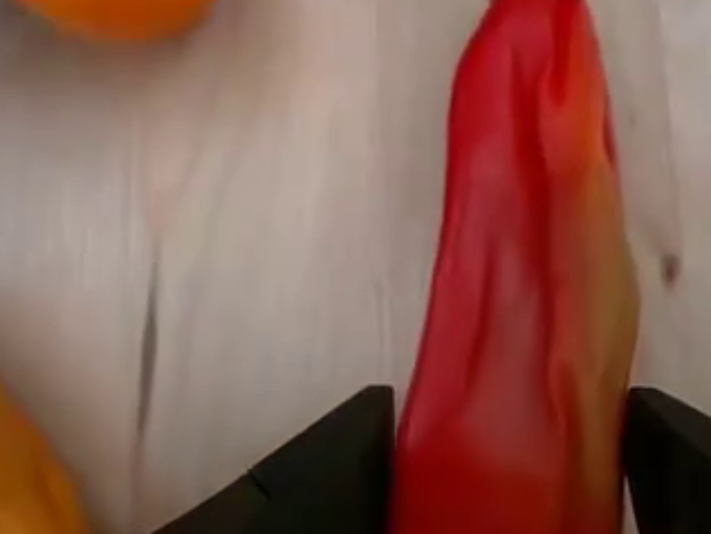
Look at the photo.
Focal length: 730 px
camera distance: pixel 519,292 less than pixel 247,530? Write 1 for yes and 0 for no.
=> 0
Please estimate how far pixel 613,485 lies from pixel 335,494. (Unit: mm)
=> around 39 millimetres
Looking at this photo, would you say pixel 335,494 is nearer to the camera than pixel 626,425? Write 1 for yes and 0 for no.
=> 1
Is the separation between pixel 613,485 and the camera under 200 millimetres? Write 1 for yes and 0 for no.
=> 1
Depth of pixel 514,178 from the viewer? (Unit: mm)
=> around 97 millimetres
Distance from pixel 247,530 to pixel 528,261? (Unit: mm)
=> around 50 millimetres
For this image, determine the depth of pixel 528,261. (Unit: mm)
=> around 94 millimetres
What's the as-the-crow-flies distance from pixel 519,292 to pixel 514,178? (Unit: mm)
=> around 16 millimetres
